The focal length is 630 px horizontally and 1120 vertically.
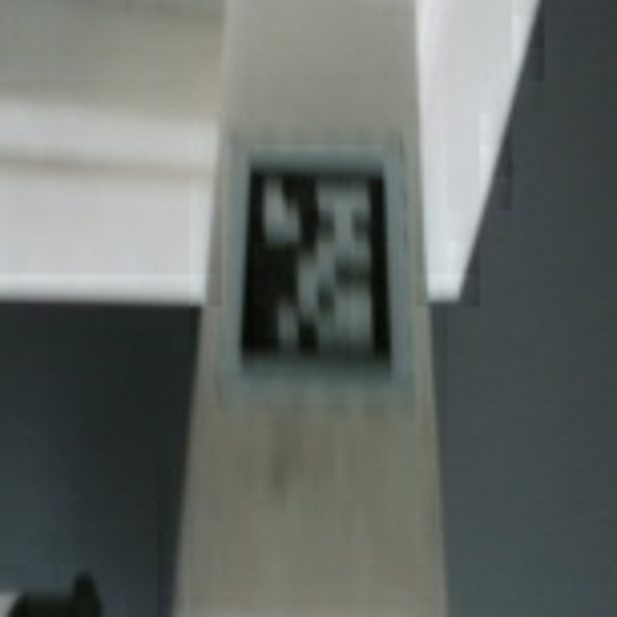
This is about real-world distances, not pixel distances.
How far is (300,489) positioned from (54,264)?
8.9cm

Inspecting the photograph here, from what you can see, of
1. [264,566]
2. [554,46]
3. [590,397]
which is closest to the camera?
[264,566]

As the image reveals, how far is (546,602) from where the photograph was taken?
0.971ft

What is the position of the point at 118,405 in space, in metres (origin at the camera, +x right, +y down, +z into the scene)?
(-0.062, 0.018, 0.209)

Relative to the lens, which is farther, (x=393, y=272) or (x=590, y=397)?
(x=590, y=397)

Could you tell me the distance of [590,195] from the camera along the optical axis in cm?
19.7

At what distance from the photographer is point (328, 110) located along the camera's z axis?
0.322 ft

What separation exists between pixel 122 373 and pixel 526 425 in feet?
0.48

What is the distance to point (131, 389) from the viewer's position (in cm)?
20.7

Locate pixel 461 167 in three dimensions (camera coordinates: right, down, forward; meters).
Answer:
(0.036, -0.019, 0.149)

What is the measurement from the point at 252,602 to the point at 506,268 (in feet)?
0.49

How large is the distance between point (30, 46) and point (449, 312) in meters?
0.13

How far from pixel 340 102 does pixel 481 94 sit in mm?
55

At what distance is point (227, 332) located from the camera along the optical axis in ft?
0.28

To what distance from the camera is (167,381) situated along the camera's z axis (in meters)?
0.21

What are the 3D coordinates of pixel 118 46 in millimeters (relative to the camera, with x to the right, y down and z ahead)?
(-41, -32, 138)

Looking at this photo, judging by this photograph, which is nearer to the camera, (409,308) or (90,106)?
(409,308)

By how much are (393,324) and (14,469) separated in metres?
0.17

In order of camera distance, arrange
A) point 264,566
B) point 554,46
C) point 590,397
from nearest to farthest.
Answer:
point 264,566
point 554,46
point 590,397

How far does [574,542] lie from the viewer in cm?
27.7

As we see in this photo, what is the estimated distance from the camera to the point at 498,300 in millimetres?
211

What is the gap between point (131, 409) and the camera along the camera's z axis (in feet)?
0.69
